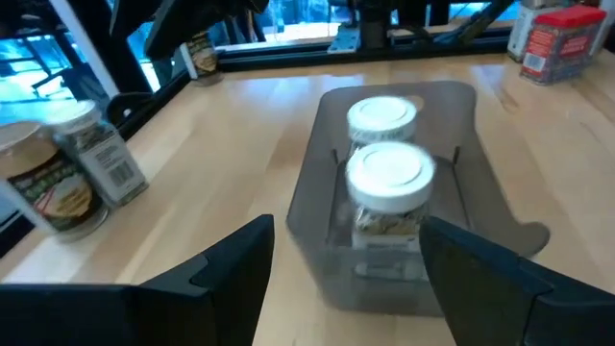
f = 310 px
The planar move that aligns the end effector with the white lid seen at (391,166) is 3.2 cm to the right and 0.4 cm up.
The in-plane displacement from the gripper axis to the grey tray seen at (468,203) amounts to 12.9 cm to the right and 6.0 cm down.
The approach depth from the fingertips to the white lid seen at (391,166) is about 5.8 cm.
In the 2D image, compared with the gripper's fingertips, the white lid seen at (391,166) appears higher.
